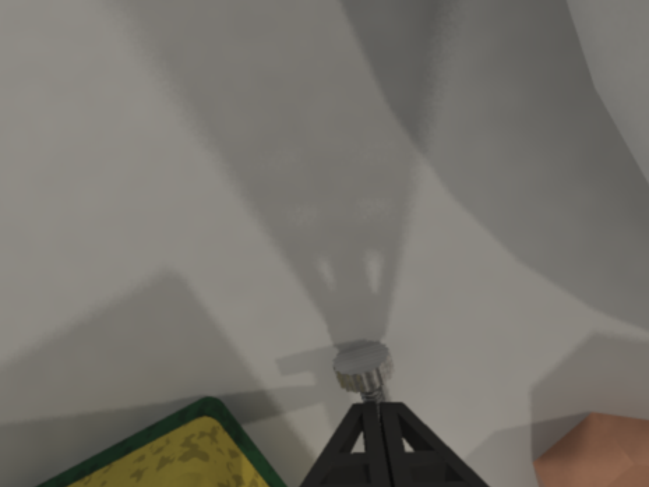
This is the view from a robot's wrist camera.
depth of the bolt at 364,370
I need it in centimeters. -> 11.0 centimeters
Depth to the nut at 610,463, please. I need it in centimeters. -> 11.8 centimeters
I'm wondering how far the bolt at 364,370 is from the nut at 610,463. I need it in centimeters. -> 5.6 centimeters
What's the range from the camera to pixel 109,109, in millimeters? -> 101 millimeters
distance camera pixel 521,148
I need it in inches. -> 4.2 inches
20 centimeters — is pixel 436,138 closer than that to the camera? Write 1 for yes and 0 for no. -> 1
